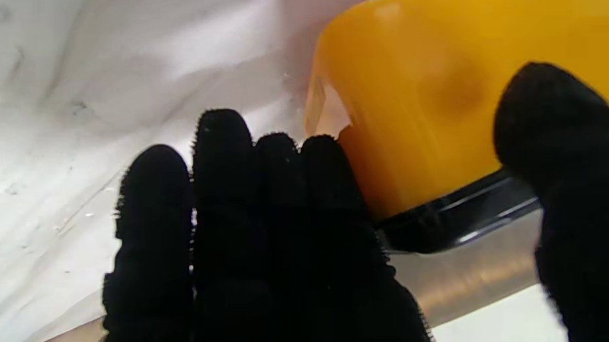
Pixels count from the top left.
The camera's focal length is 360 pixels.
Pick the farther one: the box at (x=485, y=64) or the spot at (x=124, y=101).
the spot at (x=124, y=101)
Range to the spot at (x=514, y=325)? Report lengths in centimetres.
43.4cm
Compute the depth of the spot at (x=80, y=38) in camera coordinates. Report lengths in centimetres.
11.4cm
